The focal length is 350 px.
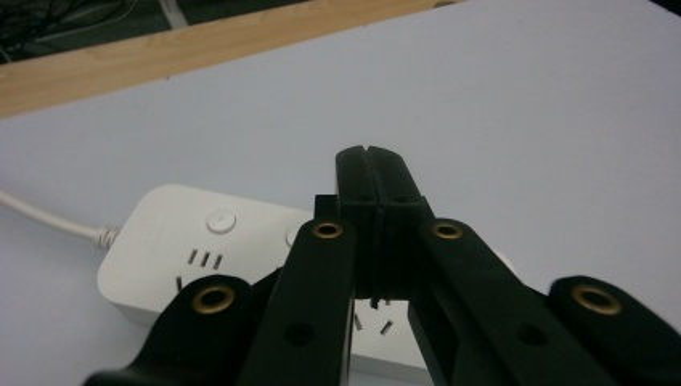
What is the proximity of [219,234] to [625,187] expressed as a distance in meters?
0.305

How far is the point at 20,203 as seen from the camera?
18.7 centimetres

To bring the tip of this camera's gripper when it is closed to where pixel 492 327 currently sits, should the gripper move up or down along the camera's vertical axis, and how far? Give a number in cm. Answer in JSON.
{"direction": "down", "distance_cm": 1.8}

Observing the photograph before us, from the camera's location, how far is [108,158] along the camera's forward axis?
0.792 ft

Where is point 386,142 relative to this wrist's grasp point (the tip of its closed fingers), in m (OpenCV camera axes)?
(0.026, -0.042, 0.166)

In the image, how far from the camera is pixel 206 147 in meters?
0.256

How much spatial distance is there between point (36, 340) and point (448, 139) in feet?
0.955

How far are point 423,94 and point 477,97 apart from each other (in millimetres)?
52

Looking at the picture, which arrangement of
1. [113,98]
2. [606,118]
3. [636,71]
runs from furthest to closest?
[636,71]
[606,118]
[113,98]

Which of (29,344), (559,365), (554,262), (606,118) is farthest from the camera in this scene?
(606,118)

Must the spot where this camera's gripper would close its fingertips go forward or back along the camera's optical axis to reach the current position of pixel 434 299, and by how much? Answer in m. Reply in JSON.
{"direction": "back", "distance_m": 0.040}

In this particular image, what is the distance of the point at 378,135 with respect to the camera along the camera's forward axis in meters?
0.281

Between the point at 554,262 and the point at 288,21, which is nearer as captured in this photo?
the point at 554,262

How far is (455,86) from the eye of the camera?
33.0 centimetres

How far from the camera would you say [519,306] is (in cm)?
5.6

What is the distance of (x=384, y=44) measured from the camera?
36.1 centimetres

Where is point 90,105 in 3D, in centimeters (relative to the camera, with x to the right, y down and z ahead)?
(-19.4, -6.8, 26.8)

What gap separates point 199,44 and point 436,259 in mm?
368

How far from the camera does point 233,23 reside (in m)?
0.384

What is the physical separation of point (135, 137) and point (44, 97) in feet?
0.378

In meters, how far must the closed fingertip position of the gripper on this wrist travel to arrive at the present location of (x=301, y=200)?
0.133

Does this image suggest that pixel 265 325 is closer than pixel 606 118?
Yes

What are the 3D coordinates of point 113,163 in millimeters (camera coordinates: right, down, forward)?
(-157, -21, 240)

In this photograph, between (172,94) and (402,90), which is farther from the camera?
(402,90)

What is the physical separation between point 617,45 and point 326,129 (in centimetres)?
38.0

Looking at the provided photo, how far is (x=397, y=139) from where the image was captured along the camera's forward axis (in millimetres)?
281

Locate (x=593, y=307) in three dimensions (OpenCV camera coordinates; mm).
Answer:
(43, 19, 59)
